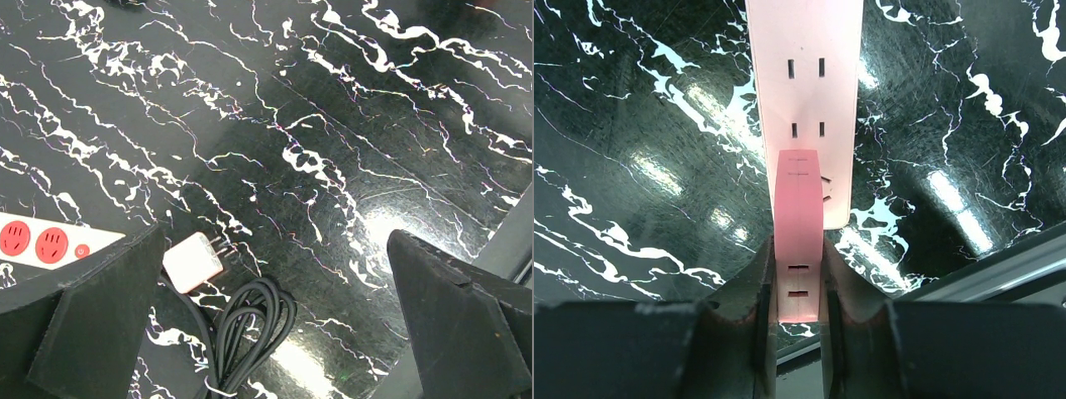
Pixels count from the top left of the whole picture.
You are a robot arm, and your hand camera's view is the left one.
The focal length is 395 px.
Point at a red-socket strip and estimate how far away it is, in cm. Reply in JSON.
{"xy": [18, 236], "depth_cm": 39.6}
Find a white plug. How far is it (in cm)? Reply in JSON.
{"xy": [195, 262], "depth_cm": 36.4}
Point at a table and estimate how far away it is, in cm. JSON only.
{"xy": [381, 92], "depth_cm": 39.3}
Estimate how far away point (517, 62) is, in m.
0.376
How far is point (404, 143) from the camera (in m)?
0.379
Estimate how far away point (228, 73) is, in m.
0.426
